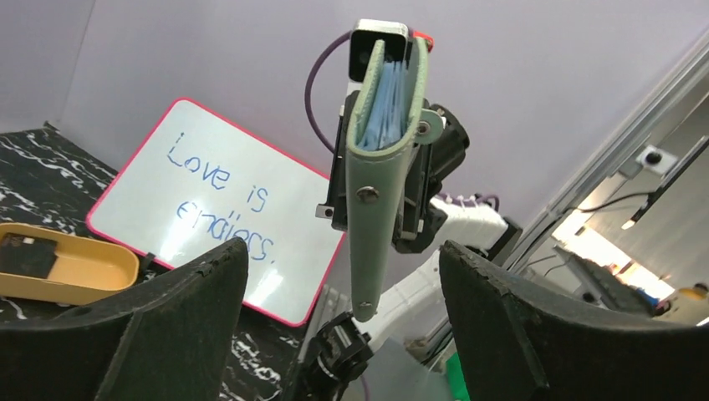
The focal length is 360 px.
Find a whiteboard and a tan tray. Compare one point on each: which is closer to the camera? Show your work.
Whiteboard: pixel (207, 187), depth ≈ 67.6 cm
Tan tray: pixel (94, 271), depth ≈ 55.3 cm
Comparison: 55.3 < 67.6
Closer: tan tray
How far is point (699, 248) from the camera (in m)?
2.612
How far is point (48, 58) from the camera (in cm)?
72.0
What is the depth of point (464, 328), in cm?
11.7
